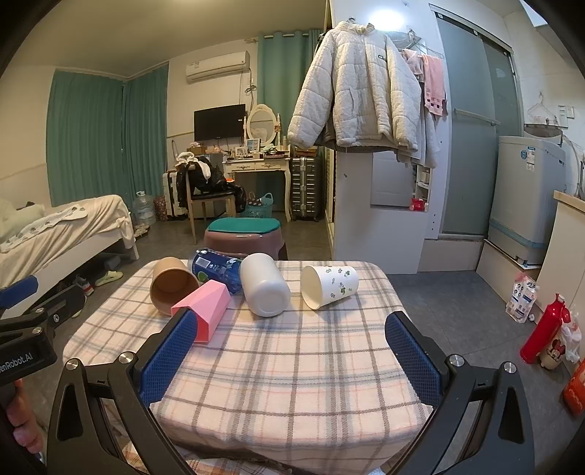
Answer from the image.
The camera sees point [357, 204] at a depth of 125 cm.
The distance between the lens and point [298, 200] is 242 cm.
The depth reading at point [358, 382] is 22 cm.
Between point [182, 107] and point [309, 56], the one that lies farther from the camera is point [182, 107].
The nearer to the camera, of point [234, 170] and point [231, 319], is point [231, 319].
